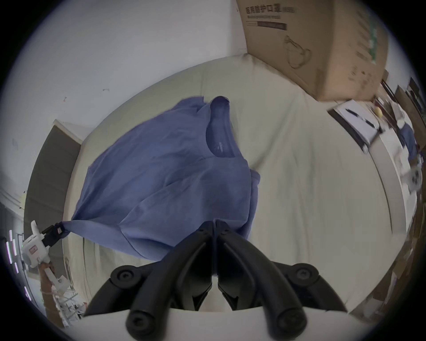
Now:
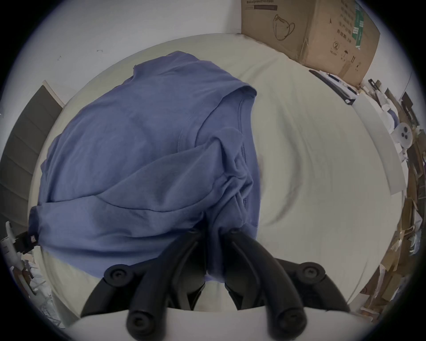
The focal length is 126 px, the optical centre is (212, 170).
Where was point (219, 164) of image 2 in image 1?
hidden
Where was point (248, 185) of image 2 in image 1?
hidden
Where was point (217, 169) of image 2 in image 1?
hidden
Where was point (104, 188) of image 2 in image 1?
hidden
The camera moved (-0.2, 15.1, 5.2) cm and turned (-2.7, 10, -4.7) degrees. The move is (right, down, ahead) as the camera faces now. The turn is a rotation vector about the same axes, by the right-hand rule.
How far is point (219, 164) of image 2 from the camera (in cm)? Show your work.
Match in image 1: hidden, so can't triangulate
Depth ≈ 11.1 cm
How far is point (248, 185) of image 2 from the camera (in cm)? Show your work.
Match in image 1: hidden, so can't triangulate
Depth ≈ 11.0 cm
